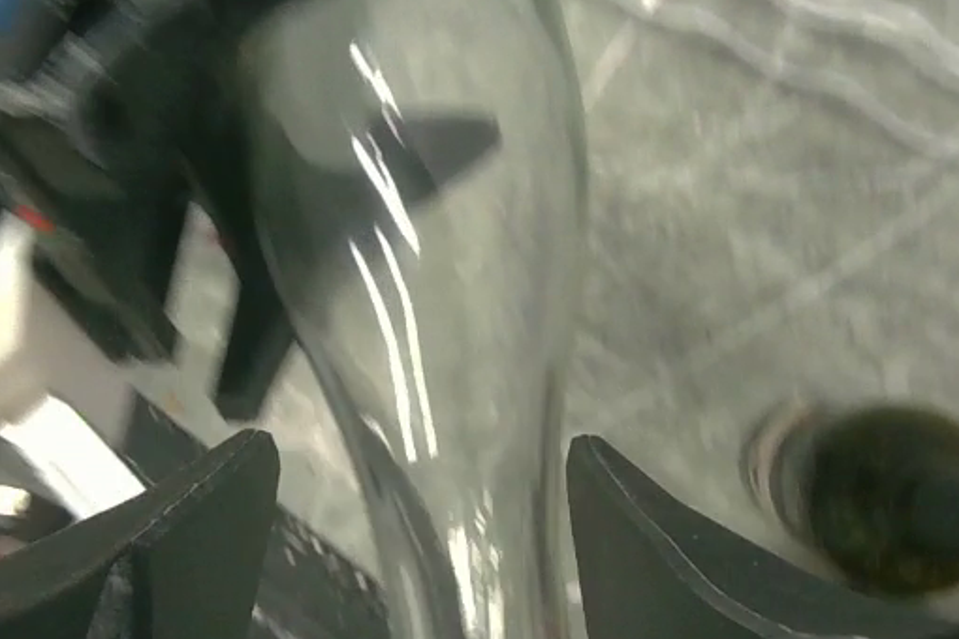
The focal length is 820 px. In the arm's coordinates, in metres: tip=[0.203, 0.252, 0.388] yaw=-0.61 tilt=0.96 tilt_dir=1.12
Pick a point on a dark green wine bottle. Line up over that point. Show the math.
Dark green wine bottle: at (882, 482)
Going straight down, the gripper lands at: (576, 409)
Gap right in the image ≈ 0.124 m
Gap up in the image ≈ -0.023 m
Image right, in the arm's axes = (cos(yaw), sin(yaw)) = (cos(-0.61), sin(-0.61)) = (0.820, -0.573)
Image up, in the arm's axes = (-sin(yaw), cos(yaw)) = (0.573, 0.820)
Move = gap right * image right + gap up * image up = 0.124 * (0.820, -0.573) + (-0.023) * (0.573, 0.820) = (0.089, -0.090) m
Goal = tip + move = (0.203, 0.252) + (0.089, -0.090) = (0.292, 0.162) m
Length of the move = sqrt(0.089^2 + (-0.090)^2) = 0.127 m
Already lined up (within 0.02 m)? 0.127 >= 0.02, so no
